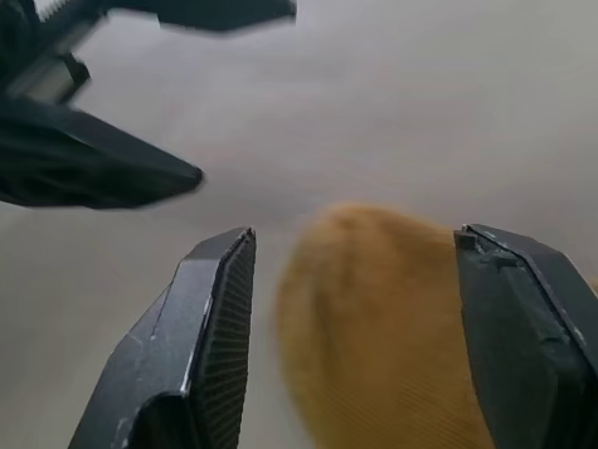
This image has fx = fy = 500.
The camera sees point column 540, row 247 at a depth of 7.9 cm.
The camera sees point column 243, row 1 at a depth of 15.8 cm.
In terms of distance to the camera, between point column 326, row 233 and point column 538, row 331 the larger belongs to point column 326, row 233.
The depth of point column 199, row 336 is 6.5 cm.
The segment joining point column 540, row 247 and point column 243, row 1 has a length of 12.3 cm.
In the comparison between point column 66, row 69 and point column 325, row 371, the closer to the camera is point column 325, row 371.
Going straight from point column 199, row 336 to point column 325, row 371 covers 7.5 cm.
